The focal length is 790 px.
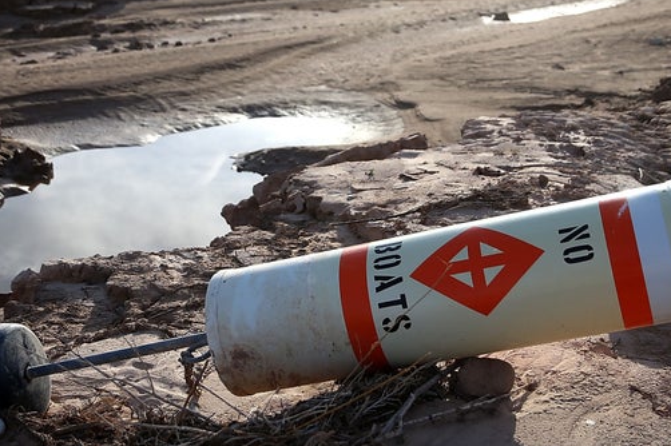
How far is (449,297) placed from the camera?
2.91 m

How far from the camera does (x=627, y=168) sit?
18.6 feet

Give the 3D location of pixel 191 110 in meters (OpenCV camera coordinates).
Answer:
(-1.55, -1.23, 8.50)

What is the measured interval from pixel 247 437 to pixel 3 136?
5832mm

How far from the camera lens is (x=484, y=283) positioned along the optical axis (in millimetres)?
2884

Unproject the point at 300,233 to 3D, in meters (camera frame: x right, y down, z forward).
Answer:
(-0.22, 0.06, 5.03)

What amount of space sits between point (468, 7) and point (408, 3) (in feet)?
3.24

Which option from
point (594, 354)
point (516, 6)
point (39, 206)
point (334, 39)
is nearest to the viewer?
point (594, 354)

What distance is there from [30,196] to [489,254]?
5285 mm

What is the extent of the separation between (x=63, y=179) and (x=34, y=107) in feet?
4.68

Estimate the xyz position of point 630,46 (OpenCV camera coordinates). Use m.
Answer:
(3.81, -2.29, 10.05)

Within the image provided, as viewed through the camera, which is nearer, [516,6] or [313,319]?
[313,319]

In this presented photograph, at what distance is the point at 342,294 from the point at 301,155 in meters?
4.39

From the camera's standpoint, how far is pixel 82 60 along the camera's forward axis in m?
9.53

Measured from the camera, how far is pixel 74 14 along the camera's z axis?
11.4 meters

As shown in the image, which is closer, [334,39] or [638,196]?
[638,196]

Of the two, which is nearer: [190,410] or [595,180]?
[190,410]

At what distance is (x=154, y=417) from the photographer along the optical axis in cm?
311

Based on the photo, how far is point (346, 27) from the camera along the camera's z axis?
11.2m

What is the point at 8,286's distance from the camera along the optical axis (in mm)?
5807

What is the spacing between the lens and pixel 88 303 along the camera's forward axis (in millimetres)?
4460

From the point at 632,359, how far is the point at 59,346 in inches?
107

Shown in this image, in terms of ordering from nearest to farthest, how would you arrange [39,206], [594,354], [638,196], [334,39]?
1. [638,196]
2. [594,354]
3. [39,206]
4. [334,39]
